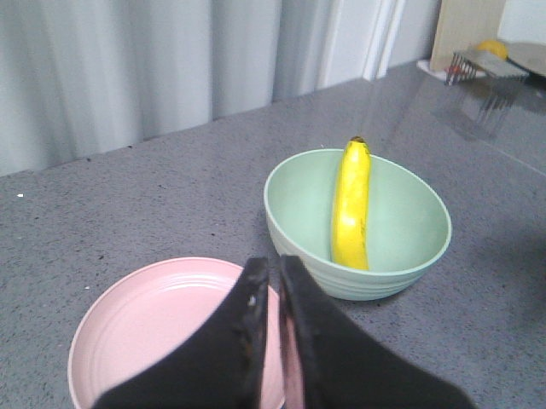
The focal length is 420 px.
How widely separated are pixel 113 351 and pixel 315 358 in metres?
0.374

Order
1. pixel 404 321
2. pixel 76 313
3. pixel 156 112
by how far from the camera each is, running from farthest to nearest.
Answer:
pixel 156 112
pixel 404 321
pixel 76 313

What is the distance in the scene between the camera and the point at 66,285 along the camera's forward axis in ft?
1.430

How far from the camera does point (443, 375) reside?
1.353 feet

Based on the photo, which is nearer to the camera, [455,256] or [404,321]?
[404,321]

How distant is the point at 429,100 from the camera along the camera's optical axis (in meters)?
0.889

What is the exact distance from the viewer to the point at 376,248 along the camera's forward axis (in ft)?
1.652

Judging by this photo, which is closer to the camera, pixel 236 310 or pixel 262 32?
pixel 236 310

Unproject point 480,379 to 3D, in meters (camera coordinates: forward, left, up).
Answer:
(0.413, -0.201, -0.187)

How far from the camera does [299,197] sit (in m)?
0.518

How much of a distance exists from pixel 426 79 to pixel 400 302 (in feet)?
2.168

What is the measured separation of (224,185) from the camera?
593 millimetres

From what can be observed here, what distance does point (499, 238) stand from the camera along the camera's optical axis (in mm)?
582

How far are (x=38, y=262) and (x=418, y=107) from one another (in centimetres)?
72.0

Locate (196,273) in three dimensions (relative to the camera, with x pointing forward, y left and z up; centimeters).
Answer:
(44.7, 8.2, -9.1)

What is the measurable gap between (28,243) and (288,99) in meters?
0.515

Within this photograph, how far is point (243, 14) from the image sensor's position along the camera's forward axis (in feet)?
2.194

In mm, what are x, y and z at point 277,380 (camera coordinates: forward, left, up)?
(369, -4, -168)

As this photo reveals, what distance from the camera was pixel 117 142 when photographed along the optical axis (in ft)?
2.122

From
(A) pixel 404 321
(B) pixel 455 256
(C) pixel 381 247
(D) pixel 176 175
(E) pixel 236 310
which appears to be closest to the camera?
(E) pixel 236 310

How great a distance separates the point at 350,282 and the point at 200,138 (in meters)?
0.388

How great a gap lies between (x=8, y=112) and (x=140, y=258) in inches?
10.34

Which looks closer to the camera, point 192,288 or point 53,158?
point 192,288
